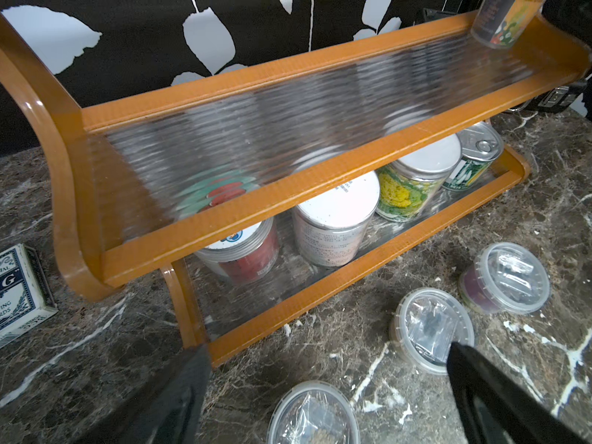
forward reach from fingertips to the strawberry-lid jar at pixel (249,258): 12.5 cm
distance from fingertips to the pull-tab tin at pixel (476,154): 31.4 cm
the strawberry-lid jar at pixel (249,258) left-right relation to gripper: left
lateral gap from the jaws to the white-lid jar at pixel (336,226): right by 0.6 cm
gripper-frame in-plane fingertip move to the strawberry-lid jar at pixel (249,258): left by 7.3 cm, down by 4.8 cm
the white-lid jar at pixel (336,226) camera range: 21.3 cm
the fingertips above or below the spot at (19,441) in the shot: above
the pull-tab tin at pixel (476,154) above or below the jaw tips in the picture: above
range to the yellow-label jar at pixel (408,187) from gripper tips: 21.0 cm
